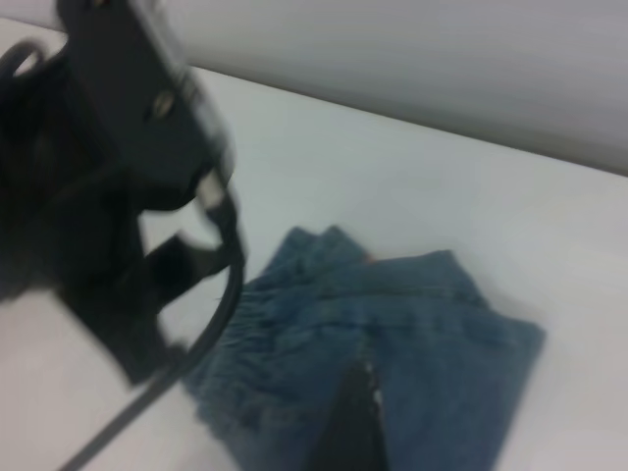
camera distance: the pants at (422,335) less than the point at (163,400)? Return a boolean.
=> true
